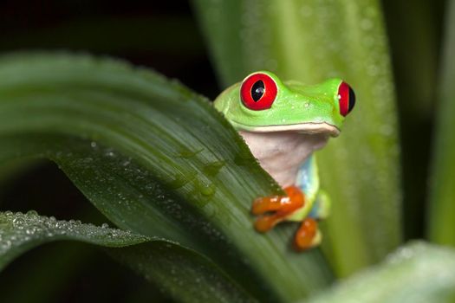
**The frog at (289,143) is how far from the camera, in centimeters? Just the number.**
19.4

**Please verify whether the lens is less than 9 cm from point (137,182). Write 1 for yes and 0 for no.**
0

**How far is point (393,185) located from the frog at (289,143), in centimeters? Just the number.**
2.9

